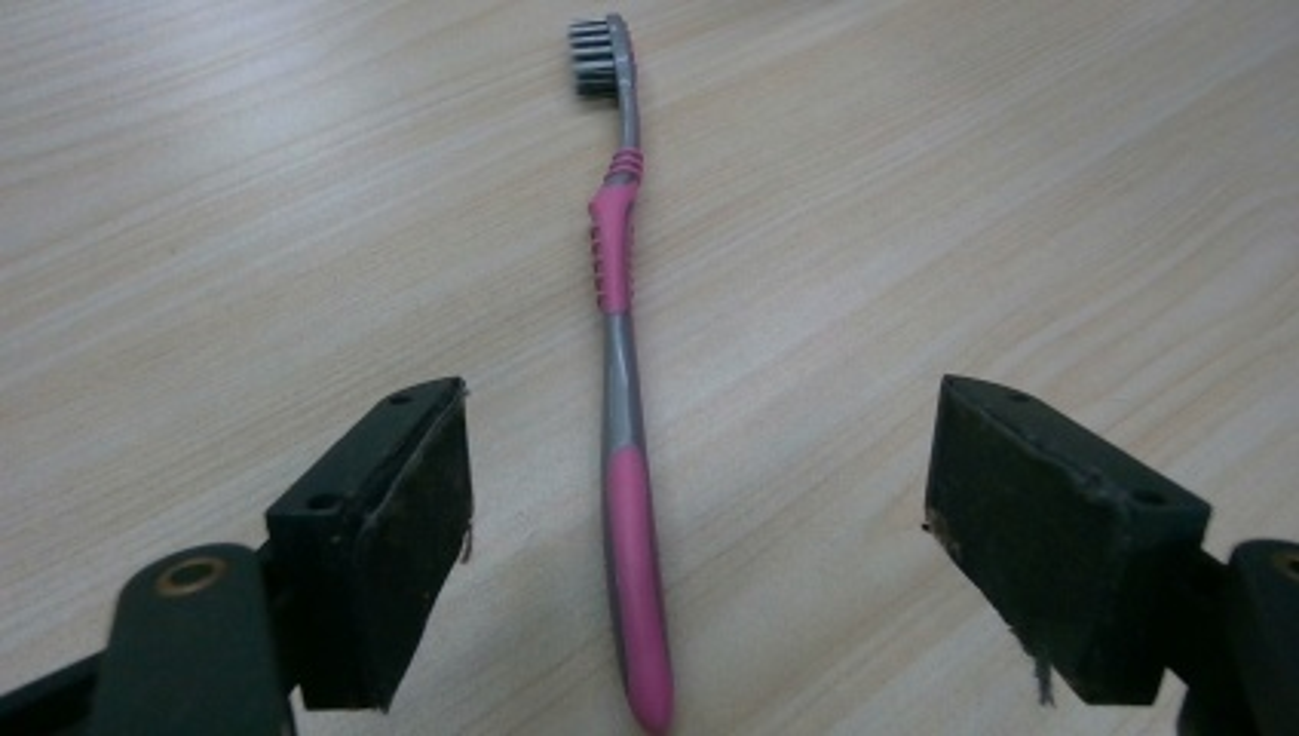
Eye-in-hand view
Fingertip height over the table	2.8 cm
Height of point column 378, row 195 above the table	0.0 cm
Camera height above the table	13.0 cm
